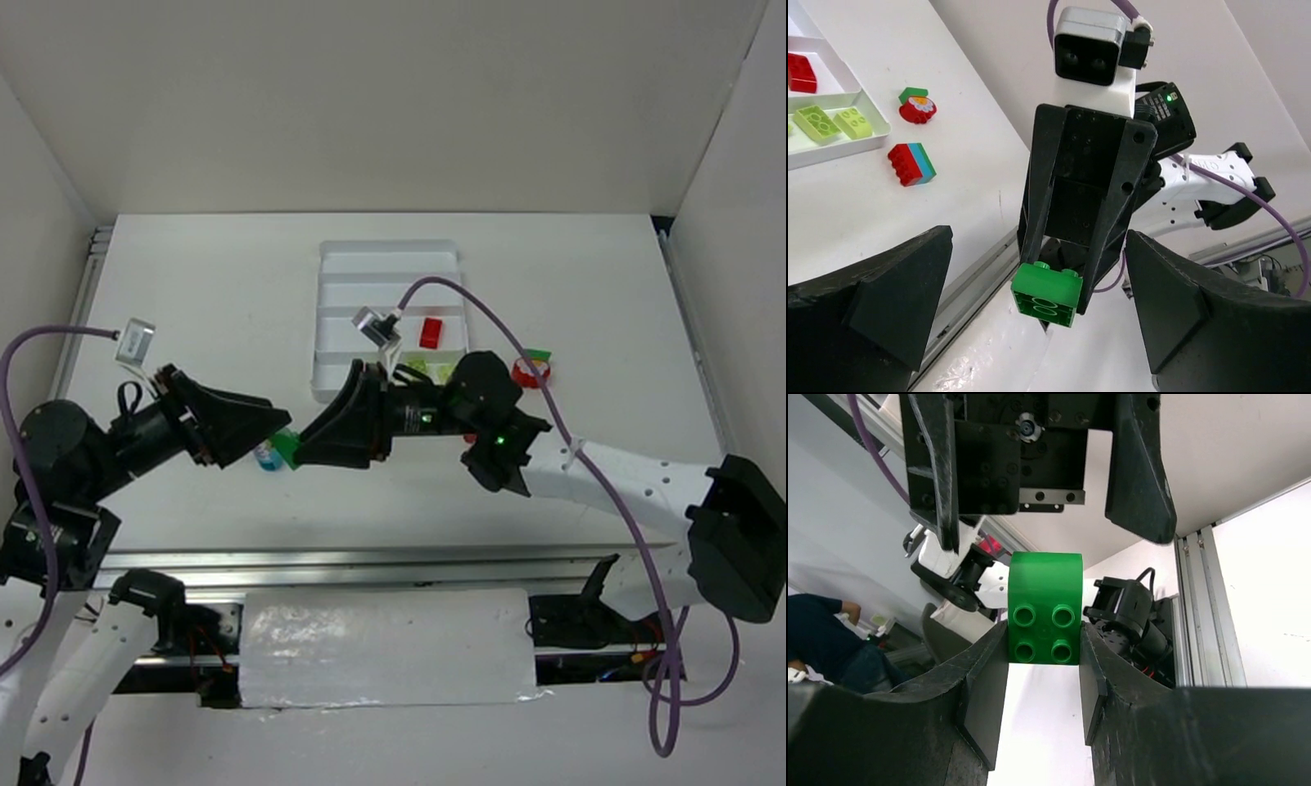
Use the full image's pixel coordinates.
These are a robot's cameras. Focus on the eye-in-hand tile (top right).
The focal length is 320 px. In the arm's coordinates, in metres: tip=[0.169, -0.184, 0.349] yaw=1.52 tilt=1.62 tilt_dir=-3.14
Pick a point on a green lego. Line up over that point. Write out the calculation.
Green lego: at (1048, 296)
Where the gripper would land: (791, 374)
Error right in the image ~ 0.023 m
Error up in the image ~ -0.018 m (measured parallel to the ground, though from here the point appears above the landing spot)
Image right, in the arm's axes = (cos(yaw), sin(yaw)) = (cos(1.52), sin(1.52)) = (0.051, 0.999)
Image up, in the arm's axes = (-sin(yaw), cos(yaw)) = (-0.999, 0.051)
Move = error right * image right + error up * image up = 0.023 * (0.051, 0.999) + (-0.018) * (-0.999, 0.051) = (0.019, 0.022) m
Goal = tip + move = (0.169, -0.184) + (0.019, 0.022) = (0.188, -0.162) m
Length of the move = sqrt(0.019**2 + 0.022**2) = 0.029 m
Lined up to begin with (within 0.02 m)? 0.029 >= 0.02, so no
